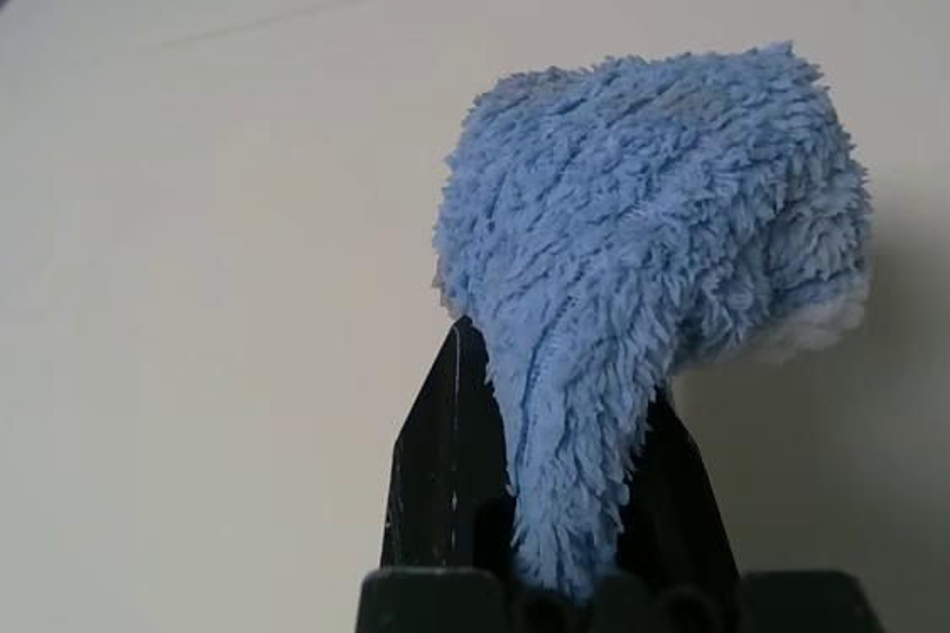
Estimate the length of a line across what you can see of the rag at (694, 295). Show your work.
Actual size ≈ 5.6 cm
Endpoints: (488, 353), (865, 248)
Size in pixels = √((865 − 488)² + (353 − 248)²) = 391 px
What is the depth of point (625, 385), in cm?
7.8
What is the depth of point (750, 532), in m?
0.160
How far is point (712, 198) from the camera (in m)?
0.082
